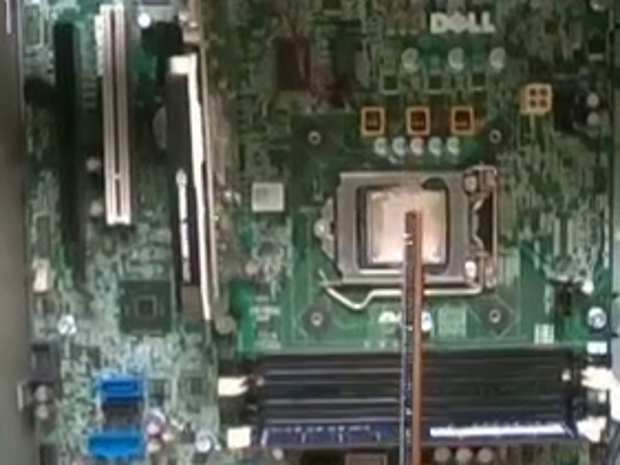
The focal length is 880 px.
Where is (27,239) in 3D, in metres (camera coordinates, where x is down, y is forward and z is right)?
(0.003, 0.370, -0.118)

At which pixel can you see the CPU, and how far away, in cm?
[378, 223], 36.2 cm

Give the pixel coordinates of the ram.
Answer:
(413,347)

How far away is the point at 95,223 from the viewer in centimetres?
36.9

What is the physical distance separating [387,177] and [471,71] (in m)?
0.056

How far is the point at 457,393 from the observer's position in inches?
14.17

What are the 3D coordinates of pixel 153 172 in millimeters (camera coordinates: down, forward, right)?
(-24, 368, -65)

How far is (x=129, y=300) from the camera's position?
1.210 feet

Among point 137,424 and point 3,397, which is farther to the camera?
point 137,424

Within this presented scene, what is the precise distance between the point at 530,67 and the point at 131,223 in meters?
0.177

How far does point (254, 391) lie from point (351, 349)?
4.4 centimetres

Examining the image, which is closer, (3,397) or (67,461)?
(3,397)

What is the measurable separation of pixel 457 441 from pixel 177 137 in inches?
6.31

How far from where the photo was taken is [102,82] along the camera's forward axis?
14.03 inches

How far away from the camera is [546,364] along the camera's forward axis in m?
0.360

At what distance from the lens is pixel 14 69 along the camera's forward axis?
37.0 centimetres

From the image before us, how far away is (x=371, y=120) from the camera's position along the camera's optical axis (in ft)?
1.188

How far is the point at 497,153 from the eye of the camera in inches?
14.42
